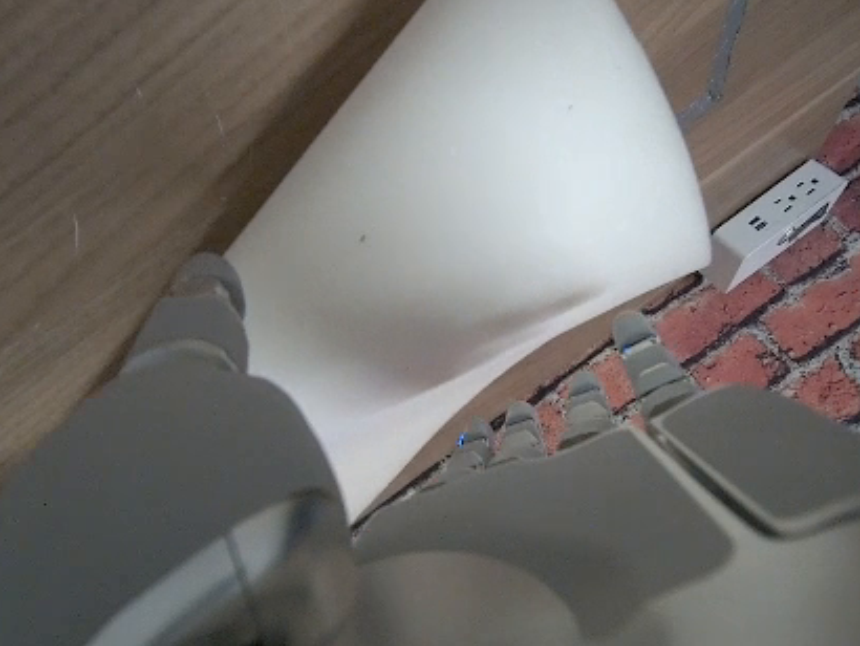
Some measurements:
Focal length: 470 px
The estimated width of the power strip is 2.3 inches.
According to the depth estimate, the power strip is 19.8 inches from the camera.
